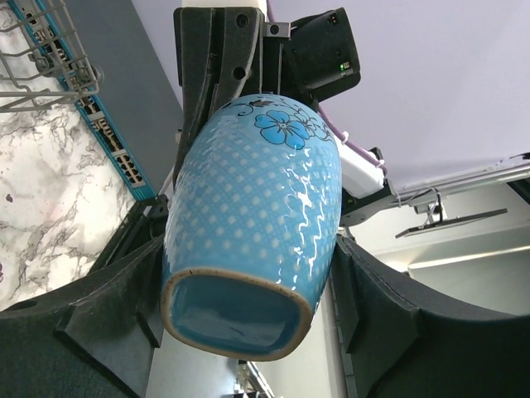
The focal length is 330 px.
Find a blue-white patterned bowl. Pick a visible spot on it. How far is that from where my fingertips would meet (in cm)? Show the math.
Where the fingertips would meet: pixel (253, 244), depth ~ 14.9 cm
Blue-white patterned bowl: pixel (252, 223), depth ~ 10.5 cm
Ahead = object depth - fingertip depth = 10.5 - 14.9 = -4.4 cm
Right of the fingertips ~ 0.2 cm
Down from the fingertips ~ -1.2 cm
Total distance = sqrt(ahead**2 + right**2 + down**2) = sqrt((-4.4)**2 + 0.2**2 + (-1.2)**2) = 4.6 cm
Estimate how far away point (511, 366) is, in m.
0.05
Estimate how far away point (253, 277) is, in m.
0.10
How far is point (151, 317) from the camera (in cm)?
11.6
